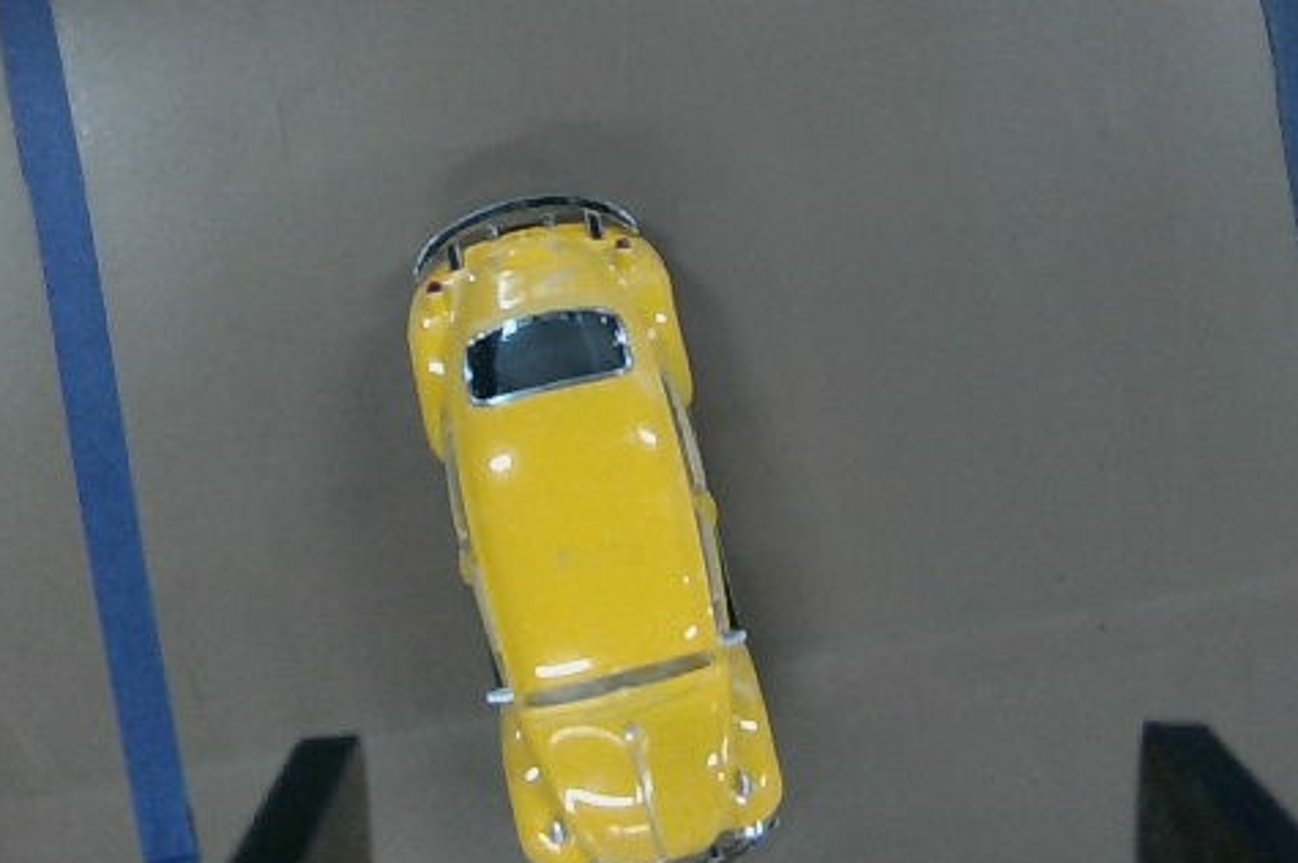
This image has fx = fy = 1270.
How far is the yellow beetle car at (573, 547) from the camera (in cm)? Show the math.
True size ≈ 4.3 cm
Opposite edges: (464, 573), (714, 515)
Size in the image = √((714 - 464)² + (573 - 515)²) = 257 px
Depth = focal length × true size / size in the image = 1270 × 4.3 / 257 = 21.2 cm
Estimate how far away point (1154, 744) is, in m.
0.14
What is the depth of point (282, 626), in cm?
24.0
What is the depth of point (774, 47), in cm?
24.6
